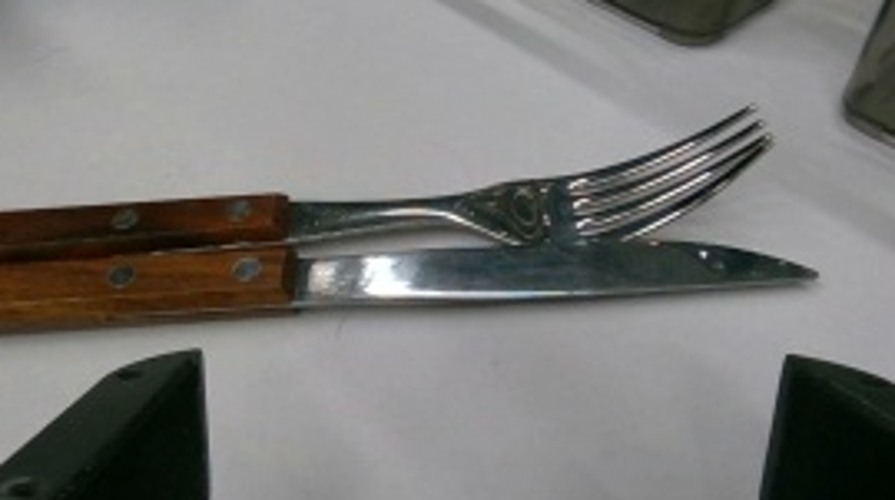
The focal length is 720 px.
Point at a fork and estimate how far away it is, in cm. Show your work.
Location: (611, 203)
Opposite edges: (15, 261), (751, 165)
Apparent span = sqrt((751 - 15)^2 + (261 - 165)^2) = 742 px
Physical span ≈ 16.3 cm
Distance = focal length * physical span / apparent span = 720 * 16.3 / 742 = 15.8 cm
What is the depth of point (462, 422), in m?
0.134
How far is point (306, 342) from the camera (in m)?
0.148
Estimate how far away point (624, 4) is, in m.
0.205
